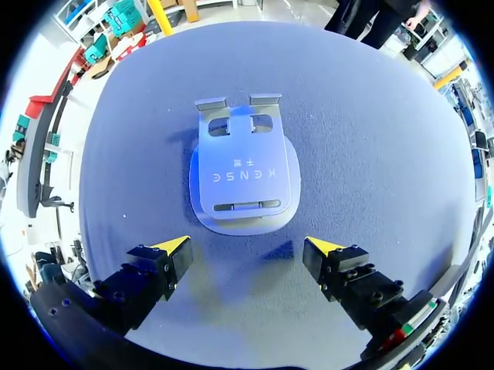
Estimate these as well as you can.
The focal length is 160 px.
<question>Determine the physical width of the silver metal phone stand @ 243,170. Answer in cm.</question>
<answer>8.4</answer>
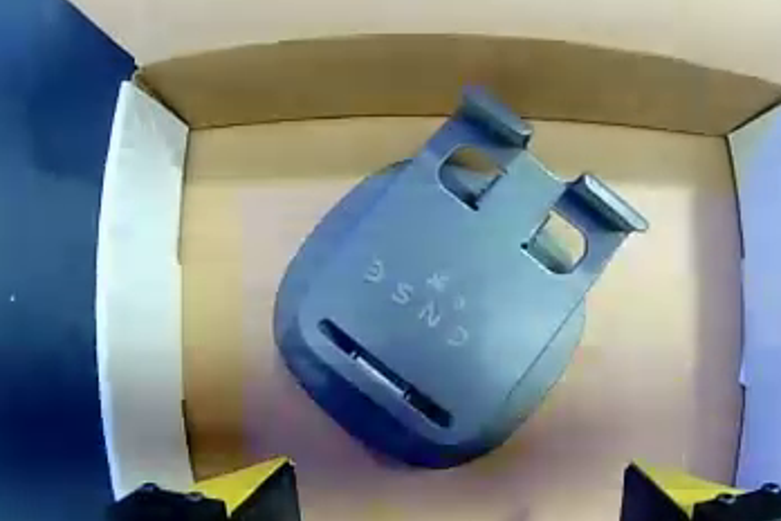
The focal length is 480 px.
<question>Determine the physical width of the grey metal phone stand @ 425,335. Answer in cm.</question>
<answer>7.7</answer>
